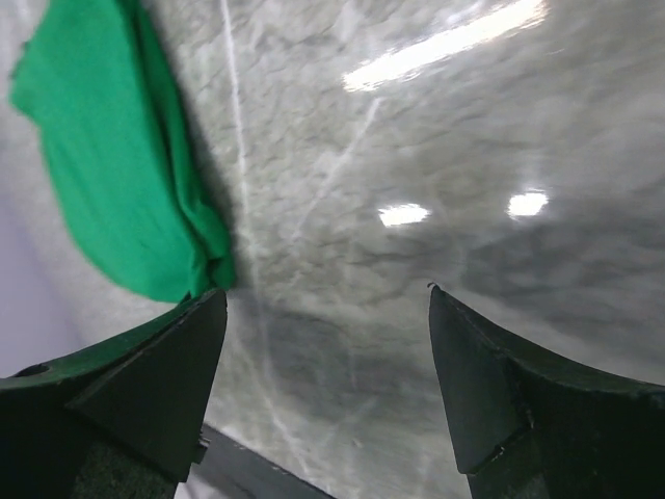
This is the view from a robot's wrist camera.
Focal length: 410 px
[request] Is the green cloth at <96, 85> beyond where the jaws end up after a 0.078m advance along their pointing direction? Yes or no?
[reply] yes
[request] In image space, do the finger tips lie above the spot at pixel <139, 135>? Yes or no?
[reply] no
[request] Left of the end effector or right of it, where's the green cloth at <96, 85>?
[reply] left
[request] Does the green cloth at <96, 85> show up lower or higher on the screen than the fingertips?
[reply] higher
